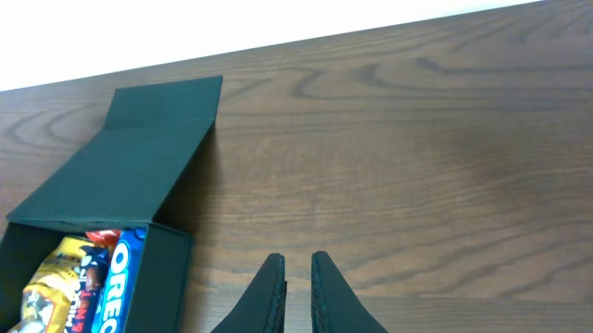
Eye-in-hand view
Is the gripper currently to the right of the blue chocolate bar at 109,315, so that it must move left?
yep
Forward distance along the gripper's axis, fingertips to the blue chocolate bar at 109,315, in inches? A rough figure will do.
About 5 inches along the axis.
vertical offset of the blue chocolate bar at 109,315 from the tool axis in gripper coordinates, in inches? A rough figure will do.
Go 7 inches down.
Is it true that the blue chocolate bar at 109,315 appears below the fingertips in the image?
Yep.
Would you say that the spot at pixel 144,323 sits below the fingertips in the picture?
Yep.
